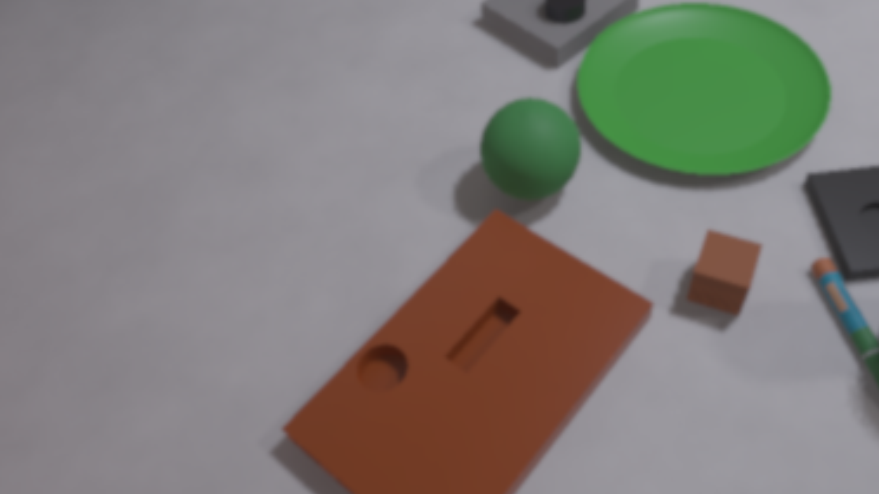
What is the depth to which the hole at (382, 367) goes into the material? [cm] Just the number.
1.5
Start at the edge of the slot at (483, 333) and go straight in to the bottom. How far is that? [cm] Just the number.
1.4
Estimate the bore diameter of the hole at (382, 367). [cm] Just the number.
3.3
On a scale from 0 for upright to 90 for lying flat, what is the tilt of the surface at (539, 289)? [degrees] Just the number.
90
